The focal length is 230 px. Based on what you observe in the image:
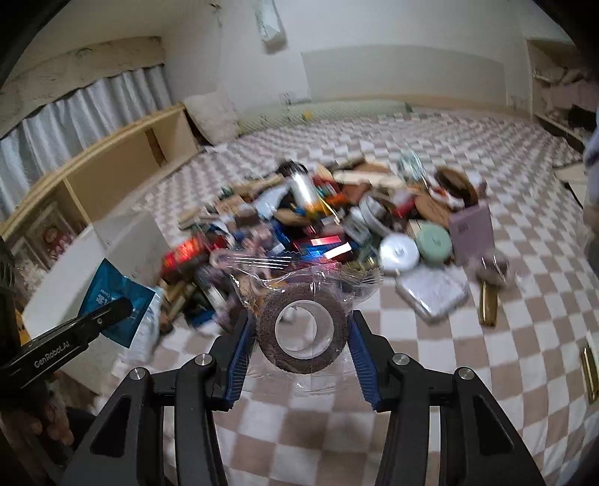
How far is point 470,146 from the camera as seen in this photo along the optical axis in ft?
1.708

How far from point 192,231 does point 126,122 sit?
101.9 cm

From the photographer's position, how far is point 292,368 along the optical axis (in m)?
0.101

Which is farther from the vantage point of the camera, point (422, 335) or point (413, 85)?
point (413, 85)

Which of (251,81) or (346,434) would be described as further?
(251,81)

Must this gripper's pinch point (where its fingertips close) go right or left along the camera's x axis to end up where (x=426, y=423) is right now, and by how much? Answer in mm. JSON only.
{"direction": "right", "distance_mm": 33}

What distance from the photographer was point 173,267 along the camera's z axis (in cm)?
30.7

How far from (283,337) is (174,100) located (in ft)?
5.573

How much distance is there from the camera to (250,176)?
649mm

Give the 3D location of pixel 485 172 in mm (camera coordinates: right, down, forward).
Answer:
(454, -211, 408)

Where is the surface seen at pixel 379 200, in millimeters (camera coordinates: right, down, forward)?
(122, -90, 341)

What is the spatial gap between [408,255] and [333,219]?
0.466 feet

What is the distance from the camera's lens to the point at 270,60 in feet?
2.947

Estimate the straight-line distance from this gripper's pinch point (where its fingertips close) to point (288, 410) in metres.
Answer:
0.117

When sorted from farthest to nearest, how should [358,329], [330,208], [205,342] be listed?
1. [330,208]
2. [205,342]
3. [358,329]

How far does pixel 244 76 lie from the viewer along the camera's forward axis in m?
0.985

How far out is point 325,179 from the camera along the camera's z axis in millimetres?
436

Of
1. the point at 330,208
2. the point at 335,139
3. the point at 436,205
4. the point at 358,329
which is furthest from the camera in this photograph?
the point at 335,139

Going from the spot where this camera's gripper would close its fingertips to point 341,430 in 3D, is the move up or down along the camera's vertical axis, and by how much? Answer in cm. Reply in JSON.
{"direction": "down", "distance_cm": 11.2}

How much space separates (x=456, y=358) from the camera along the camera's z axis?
0.568ft

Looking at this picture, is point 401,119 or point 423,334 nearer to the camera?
point 423,334

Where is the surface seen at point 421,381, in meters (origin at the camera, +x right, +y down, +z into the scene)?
(0.040, 0.041, 0.061)

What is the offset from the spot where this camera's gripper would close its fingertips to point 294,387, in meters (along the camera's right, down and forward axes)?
(-0.008, 0.088, 0.068)

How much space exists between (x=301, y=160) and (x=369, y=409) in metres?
0.644

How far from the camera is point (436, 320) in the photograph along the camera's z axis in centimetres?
21.2

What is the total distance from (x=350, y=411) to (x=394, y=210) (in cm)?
29.1

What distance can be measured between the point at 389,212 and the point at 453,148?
17.94 inches
